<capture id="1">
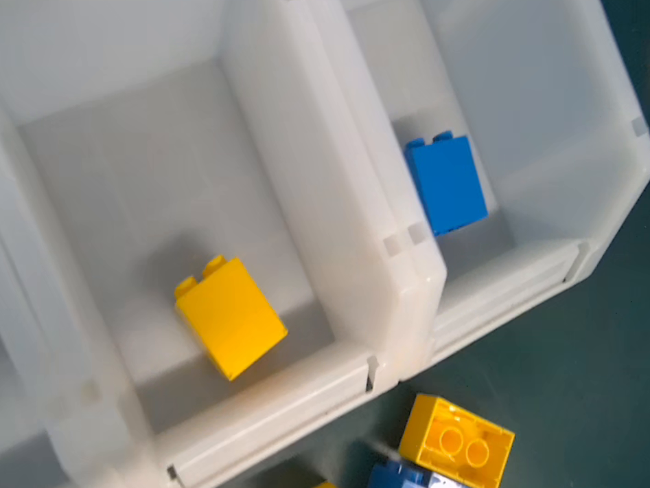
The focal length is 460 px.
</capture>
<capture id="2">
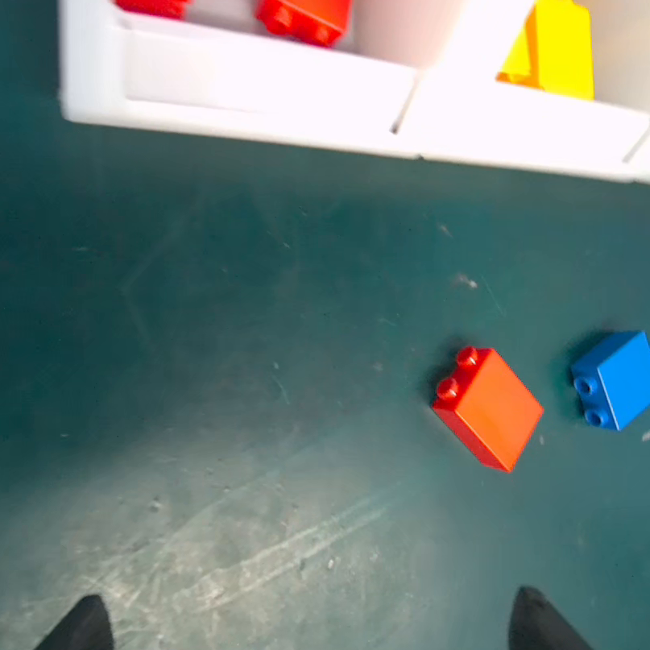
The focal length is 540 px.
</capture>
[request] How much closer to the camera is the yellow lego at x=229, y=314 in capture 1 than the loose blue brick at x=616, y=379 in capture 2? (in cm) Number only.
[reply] 6.0
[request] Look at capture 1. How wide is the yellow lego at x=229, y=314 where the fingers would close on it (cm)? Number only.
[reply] 3.2
